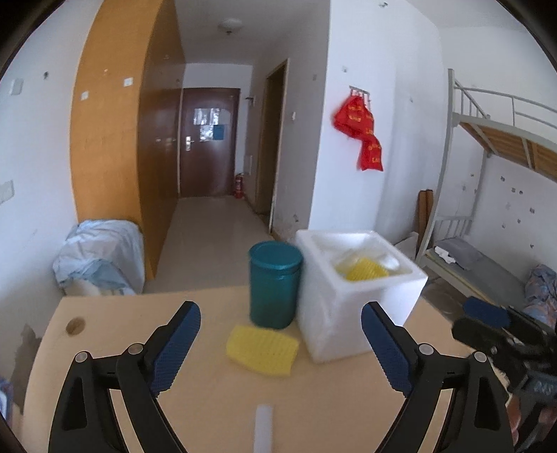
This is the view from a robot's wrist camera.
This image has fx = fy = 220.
Is the red bags located at 360,133 more distant from the camera than 300 cm?
Answer:
Nope.
Find the depth of the spot at pixel 207,409. Reply in plain English.
Answer:
I'd say 21 cm.
Compare the spot at pixel 168,185 with the spot at pixel 200,74: which one is closer to the camera? Reply in plain English.
Answer:
That would be the spot at pixel 168,185.
How much distance separates the camera from the spot at pixel 291,376? Reply in plain English.
Answer:
I'd say 28 cm.
Which is the far one, the spot at pixel 422,183 or the spot at pixel 173,171? Reply in plain English.
Answer:
I think the spot at pixel 173,171.
What distance is the spot at pixel 287,312 from the camera at? Reply in plain English.
Answer:
Somewhere near 36 cm.
Tell me how far it is between the spot at pixel 287,312 and the red bags located at 360,133. Reply in plain English.
Answer:
~147 cm
